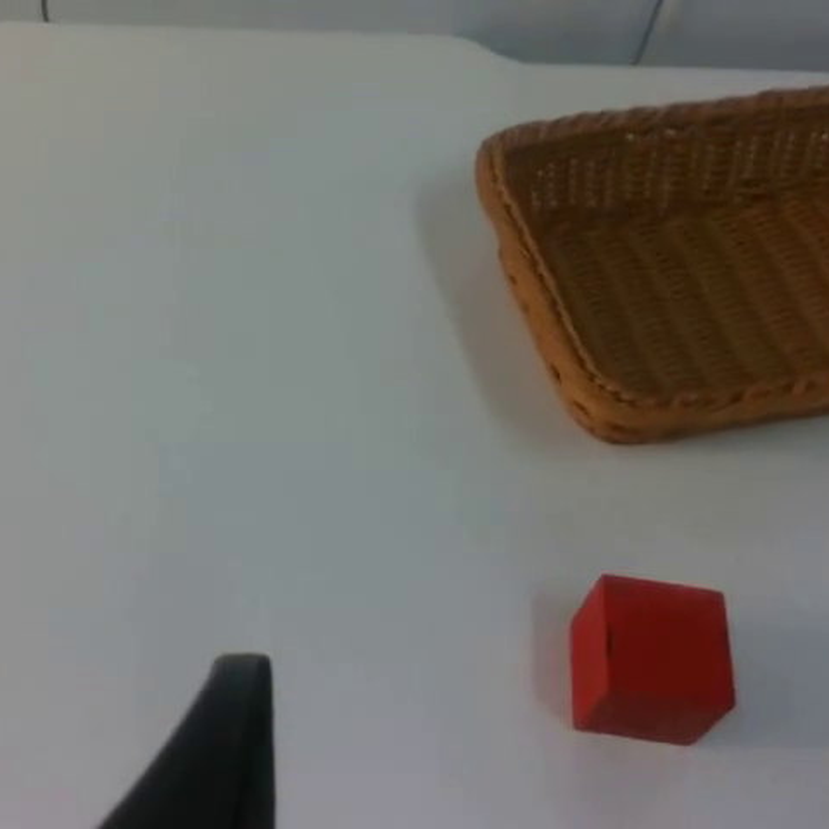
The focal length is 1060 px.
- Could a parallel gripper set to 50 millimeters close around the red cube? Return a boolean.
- False
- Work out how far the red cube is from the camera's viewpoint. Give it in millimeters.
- 407 millimeters.
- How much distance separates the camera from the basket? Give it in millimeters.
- 513 millimeters.
